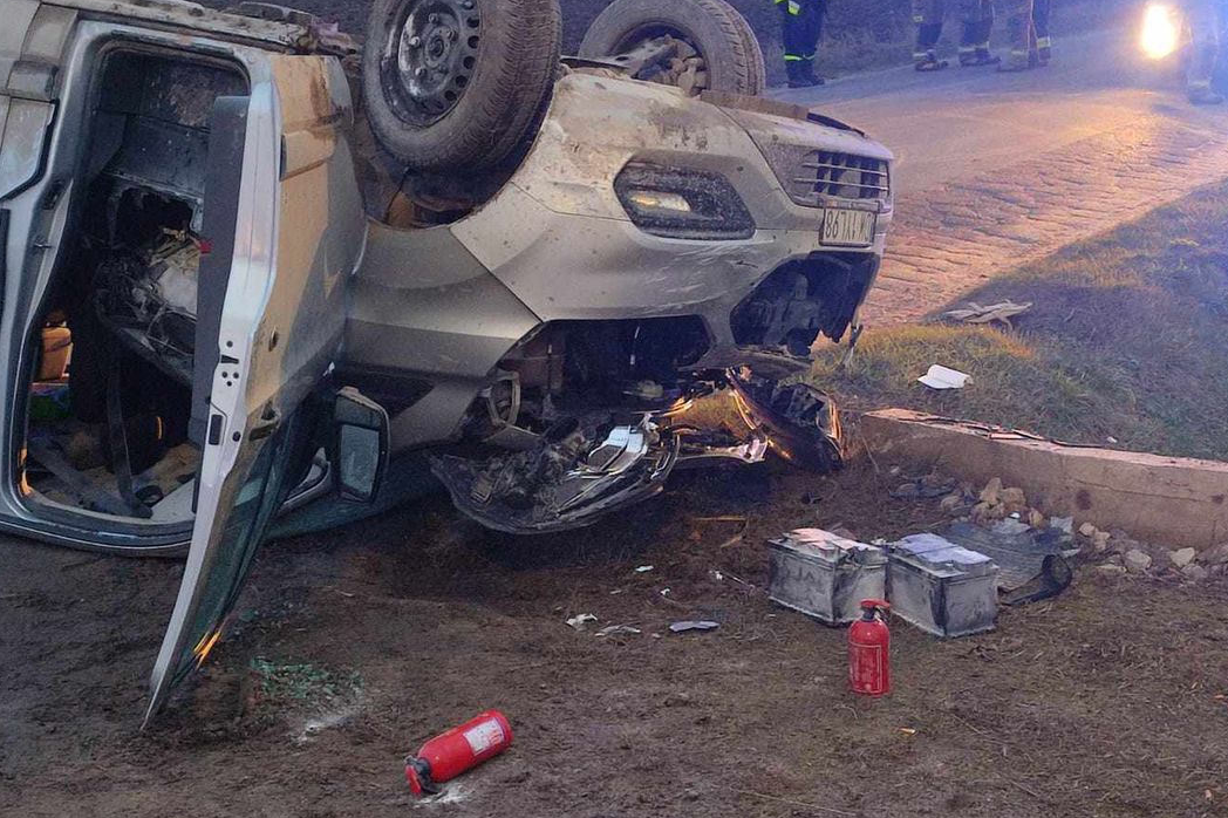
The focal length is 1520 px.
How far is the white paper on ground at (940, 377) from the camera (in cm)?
627.7
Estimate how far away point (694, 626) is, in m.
4.21
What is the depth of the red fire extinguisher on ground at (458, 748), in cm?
330.1
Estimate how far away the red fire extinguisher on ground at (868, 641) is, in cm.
372.1
